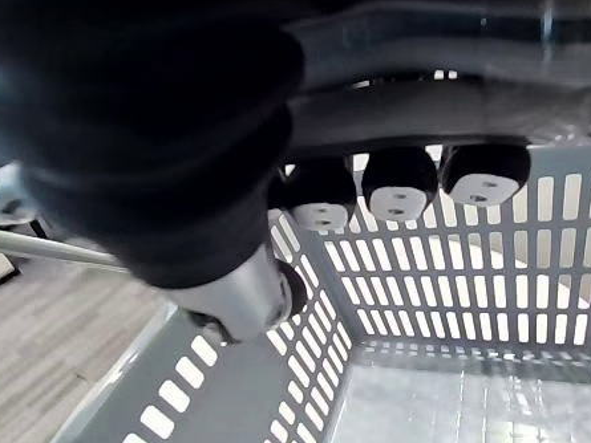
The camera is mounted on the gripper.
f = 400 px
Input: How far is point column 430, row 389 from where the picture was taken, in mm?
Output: Approximately 320 mm.
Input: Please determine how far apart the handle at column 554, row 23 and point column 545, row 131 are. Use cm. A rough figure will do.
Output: My estimate is 2 cm.
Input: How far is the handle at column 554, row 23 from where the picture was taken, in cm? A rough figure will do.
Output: Roughly 6 cm.
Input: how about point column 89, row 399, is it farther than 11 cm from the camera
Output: yep
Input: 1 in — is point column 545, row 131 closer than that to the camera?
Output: nope
